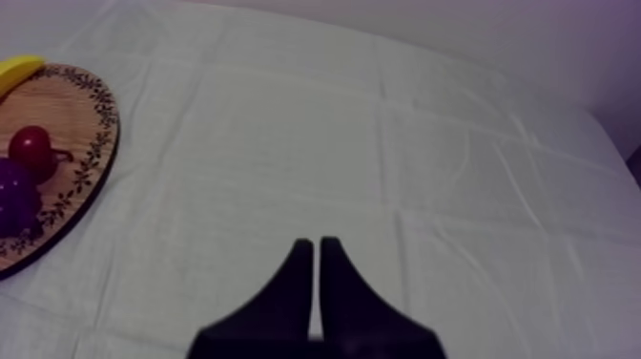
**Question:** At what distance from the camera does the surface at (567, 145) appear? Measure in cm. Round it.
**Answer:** about 54 centimetres

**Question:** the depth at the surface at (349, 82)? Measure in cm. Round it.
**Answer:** about 49 centimetres

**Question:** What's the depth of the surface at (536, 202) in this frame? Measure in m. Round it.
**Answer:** about 0.42 metres

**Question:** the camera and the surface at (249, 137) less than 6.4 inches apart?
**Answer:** nope

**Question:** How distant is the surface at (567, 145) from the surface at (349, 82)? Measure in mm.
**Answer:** about 386 millimetres

